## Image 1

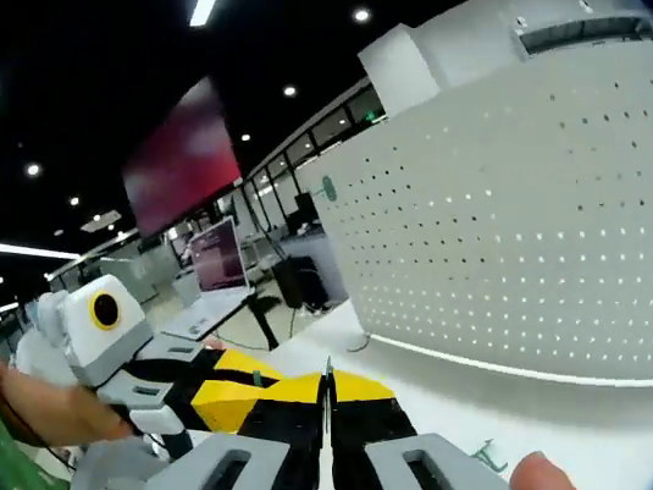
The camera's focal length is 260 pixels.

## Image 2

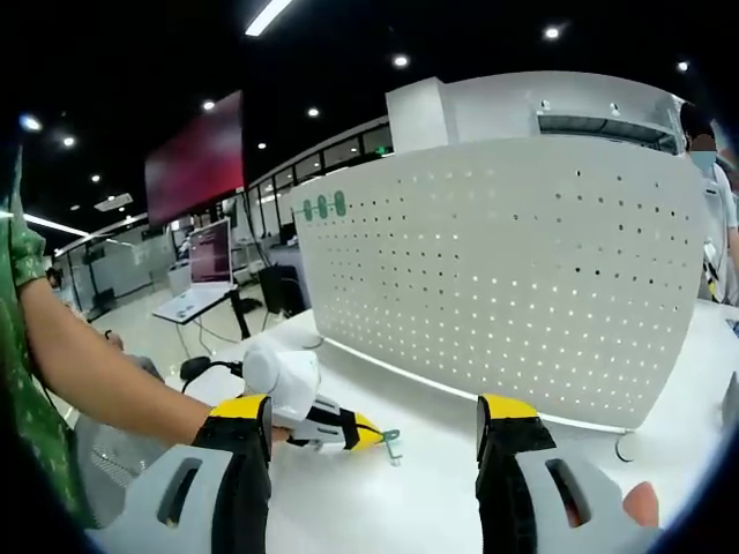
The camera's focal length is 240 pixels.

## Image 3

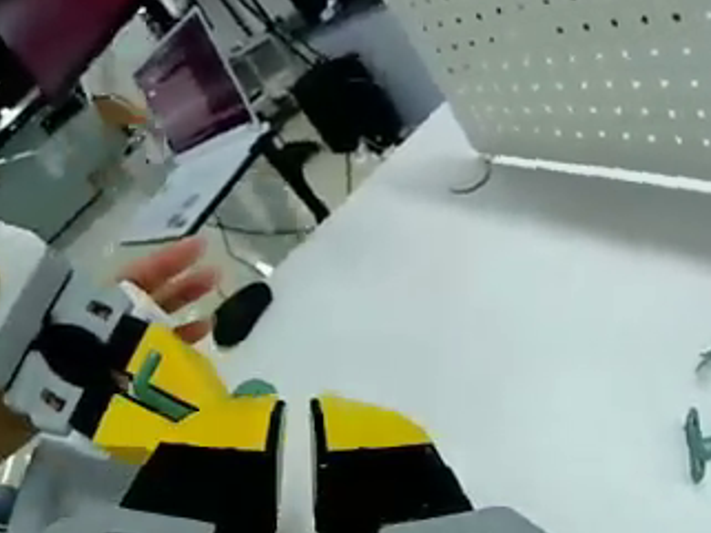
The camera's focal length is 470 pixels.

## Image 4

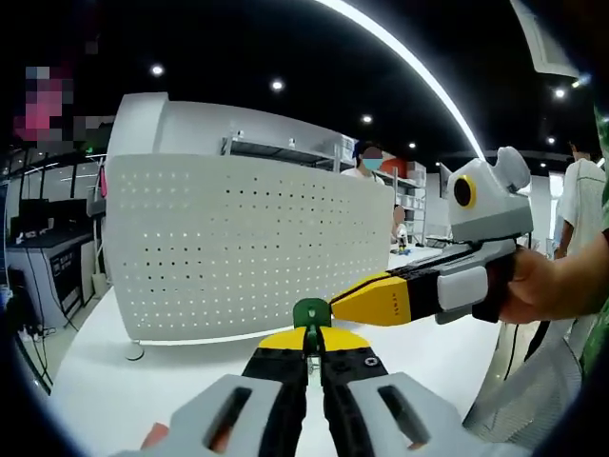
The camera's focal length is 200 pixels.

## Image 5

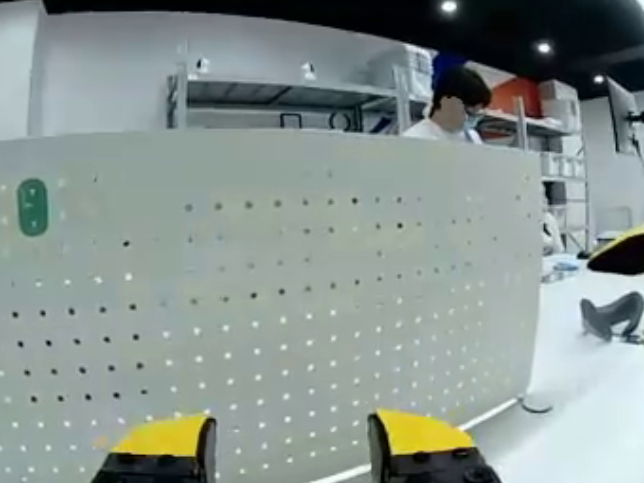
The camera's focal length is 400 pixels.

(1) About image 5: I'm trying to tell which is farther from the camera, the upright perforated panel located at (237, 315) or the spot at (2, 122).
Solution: the spot at (2, 122)
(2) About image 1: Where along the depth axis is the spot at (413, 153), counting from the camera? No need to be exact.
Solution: around 29 cm
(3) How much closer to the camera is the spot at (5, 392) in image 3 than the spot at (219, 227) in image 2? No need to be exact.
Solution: 57 cm
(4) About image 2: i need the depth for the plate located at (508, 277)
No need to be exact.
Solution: around 26 cm
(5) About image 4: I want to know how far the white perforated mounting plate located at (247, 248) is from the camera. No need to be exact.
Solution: around 37 cm
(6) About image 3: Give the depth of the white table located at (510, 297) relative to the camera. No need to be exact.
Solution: around 37 cm
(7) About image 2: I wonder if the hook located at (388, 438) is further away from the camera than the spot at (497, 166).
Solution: yes
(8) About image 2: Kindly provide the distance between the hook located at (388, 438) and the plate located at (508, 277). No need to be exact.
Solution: around 26 cm
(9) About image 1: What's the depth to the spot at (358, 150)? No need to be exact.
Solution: around 35 cm
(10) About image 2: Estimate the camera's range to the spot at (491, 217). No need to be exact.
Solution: around 25 cm
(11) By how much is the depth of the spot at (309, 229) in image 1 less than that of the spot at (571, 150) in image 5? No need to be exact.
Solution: 124 cm
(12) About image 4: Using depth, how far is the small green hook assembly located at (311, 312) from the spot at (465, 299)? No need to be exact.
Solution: around 10 cm
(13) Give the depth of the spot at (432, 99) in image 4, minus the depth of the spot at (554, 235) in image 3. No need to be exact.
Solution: 187 cm
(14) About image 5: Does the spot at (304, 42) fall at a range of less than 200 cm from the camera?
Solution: no
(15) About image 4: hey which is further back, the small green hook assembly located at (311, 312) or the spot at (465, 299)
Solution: the small green hook assembly located at (311, 312)
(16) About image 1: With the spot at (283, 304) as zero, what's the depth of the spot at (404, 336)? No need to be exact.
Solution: around -278 cm
